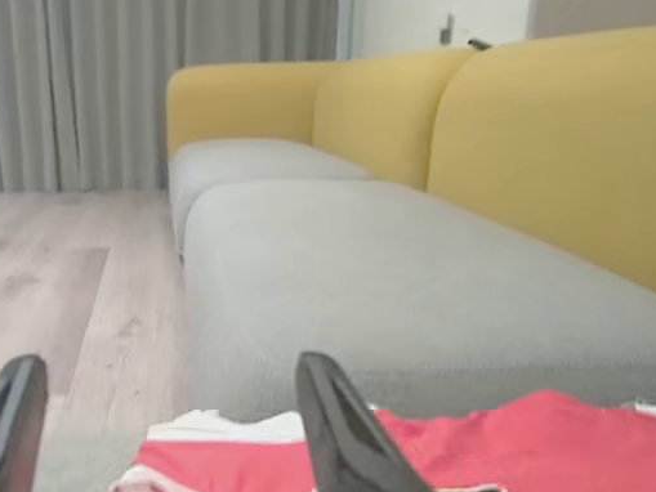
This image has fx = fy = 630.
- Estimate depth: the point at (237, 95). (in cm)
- about 285.6 centimetres
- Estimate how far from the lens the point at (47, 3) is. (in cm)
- about 322.6 centimetres
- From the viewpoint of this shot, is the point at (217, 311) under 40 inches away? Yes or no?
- yes
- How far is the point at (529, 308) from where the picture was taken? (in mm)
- about 742 millimetres
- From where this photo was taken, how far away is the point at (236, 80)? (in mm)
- about 2849 millimetres
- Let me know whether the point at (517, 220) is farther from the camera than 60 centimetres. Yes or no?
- yes
